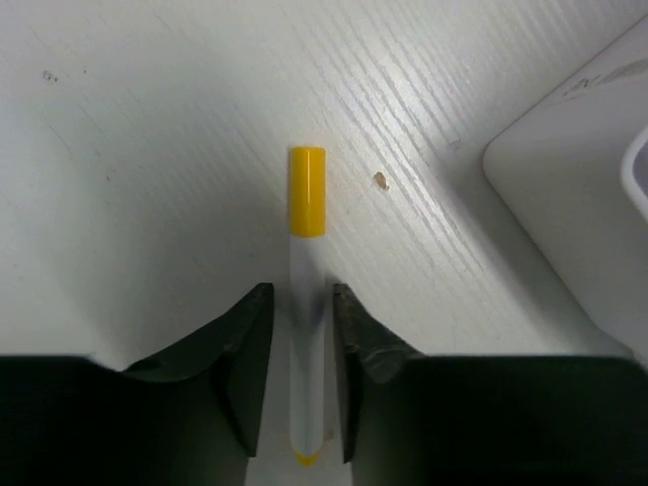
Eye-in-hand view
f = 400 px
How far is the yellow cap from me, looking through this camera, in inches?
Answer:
5.4
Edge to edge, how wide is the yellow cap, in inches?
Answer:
0.5
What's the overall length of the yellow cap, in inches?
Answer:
1.2
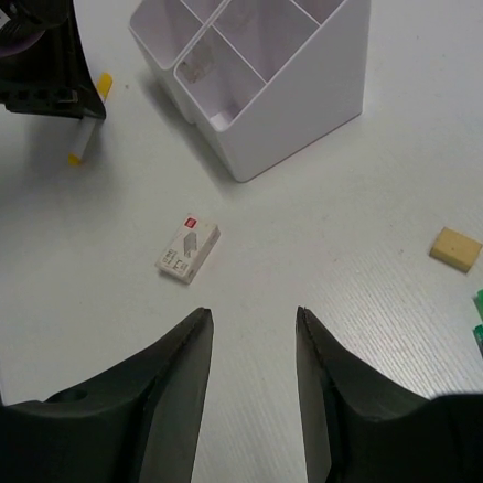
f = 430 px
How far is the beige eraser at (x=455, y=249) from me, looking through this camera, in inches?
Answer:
12.9
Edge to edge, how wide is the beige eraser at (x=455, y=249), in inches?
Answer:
1.3
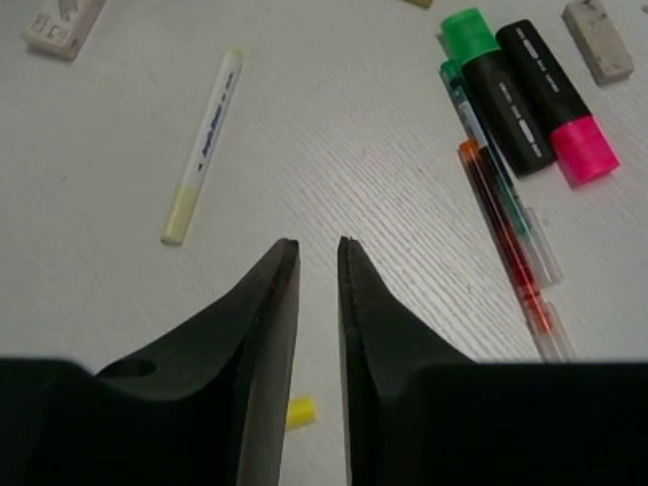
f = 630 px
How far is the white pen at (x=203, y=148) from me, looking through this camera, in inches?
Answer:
14.1
